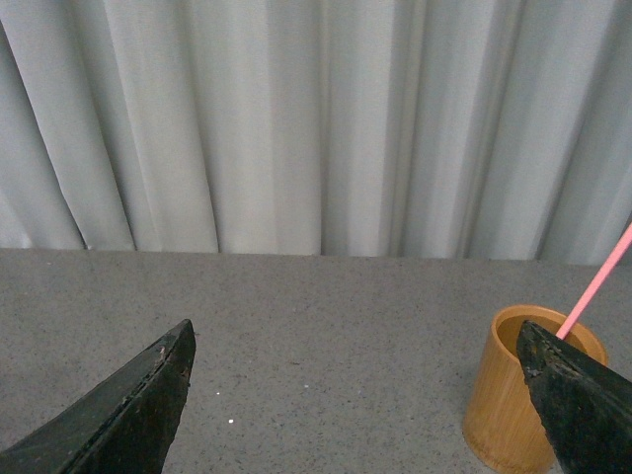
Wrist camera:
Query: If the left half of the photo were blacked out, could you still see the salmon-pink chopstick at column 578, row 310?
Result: Yes.
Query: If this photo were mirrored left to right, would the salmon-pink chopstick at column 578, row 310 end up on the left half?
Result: Yes.
